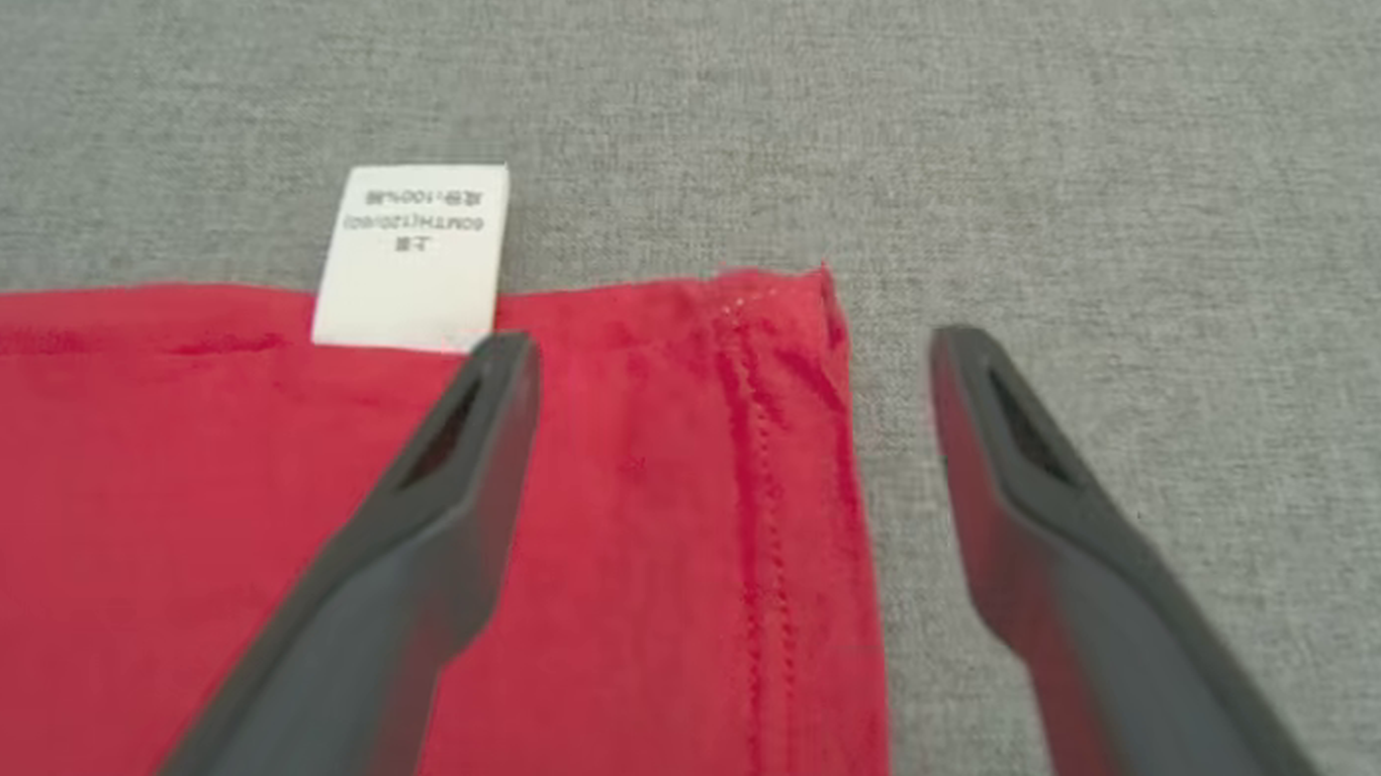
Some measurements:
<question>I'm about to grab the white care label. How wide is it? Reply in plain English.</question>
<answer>That'd be about 2.7cm.</answer>
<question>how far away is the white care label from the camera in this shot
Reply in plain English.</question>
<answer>15.2cm, roughly.</answer>
